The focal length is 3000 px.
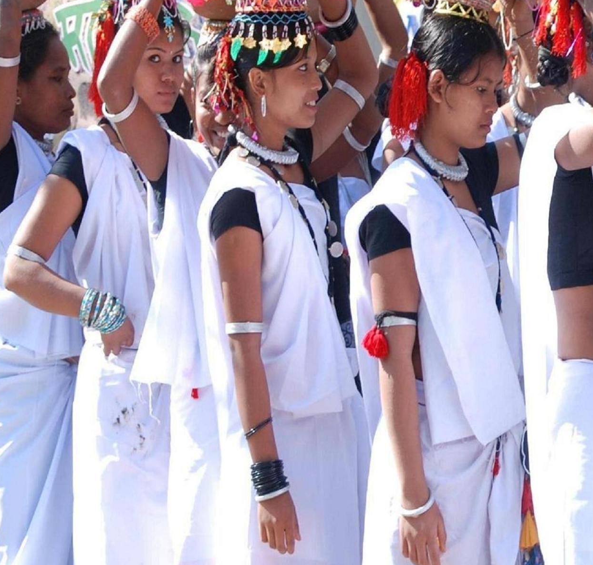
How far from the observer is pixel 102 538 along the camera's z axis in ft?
27.3

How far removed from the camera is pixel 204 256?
764 cm

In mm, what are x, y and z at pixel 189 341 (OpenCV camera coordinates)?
(-287, 158, 8035)

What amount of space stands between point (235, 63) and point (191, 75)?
2.56m

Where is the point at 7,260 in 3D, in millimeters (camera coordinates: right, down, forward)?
(-812, -63, 8426)

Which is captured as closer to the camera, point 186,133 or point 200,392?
point 200,392

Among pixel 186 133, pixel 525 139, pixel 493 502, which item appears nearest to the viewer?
pixel 493 502

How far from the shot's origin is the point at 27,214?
8510 millimetres

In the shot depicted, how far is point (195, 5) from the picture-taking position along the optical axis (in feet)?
27.4

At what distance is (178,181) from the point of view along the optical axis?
334 inches

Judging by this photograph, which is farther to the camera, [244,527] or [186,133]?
[186,133]

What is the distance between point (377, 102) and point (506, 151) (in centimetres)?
132

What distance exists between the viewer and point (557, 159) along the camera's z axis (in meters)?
6.83

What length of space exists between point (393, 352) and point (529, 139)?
0.64m

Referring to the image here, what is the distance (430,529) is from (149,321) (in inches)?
57.5

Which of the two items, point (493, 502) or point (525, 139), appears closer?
point (493, 502)

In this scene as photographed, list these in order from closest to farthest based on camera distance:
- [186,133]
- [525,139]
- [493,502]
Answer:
1. [493,502]
2. [525,139]
3. [186,133]

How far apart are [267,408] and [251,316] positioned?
23 cm

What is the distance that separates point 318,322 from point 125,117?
1037 mm

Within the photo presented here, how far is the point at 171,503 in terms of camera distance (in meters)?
8.05

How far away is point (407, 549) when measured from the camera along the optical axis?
22.7ft

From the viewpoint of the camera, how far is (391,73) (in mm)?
9812

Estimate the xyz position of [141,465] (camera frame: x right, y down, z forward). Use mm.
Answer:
(-429, 507, 8329)
